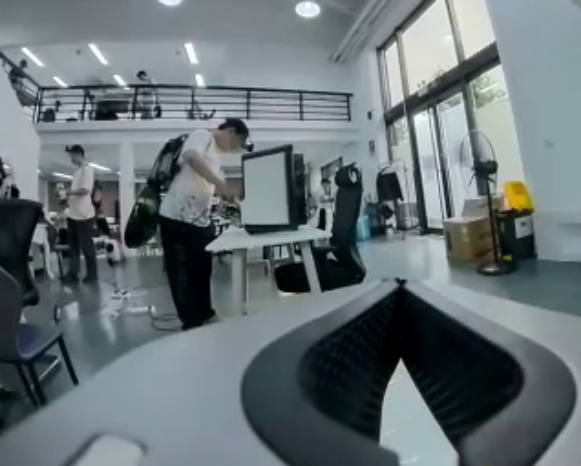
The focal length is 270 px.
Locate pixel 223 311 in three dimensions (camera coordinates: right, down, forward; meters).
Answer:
(-0.604, 0.702, 2.674)

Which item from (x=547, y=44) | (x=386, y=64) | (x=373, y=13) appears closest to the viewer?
(x=547, y=44)

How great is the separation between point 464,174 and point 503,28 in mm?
2119

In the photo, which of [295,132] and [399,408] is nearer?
[399,408]

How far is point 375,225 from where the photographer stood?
5503mm

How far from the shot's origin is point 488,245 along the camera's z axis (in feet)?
8.386

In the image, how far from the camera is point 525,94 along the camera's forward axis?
1867mm

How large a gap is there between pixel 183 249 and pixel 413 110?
4287mm

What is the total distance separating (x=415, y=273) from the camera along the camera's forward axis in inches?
109.26

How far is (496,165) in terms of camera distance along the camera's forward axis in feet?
6.693

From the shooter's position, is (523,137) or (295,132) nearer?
(523,137)

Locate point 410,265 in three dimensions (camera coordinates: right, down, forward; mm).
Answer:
(1331, 430, 3059)

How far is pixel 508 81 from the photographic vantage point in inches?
79.26

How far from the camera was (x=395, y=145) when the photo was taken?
5.035 metres

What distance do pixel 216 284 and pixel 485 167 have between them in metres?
3.324

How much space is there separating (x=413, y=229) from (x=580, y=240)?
3282 millimetres

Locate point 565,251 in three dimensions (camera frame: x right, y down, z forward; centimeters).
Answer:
(243.3, 35.7, 178.6)

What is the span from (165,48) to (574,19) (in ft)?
24.674

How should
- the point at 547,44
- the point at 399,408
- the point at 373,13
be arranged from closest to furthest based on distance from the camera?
the point at 399,408 → the point at 547,44 → the point at 373,13

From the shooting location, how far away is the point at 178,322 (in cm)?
236.9

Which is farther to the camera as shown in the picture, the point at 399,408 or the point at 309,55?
the point at 309,55

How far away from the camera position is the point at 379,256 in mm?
3785

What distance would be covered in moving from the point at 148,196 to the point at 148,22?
5579mm
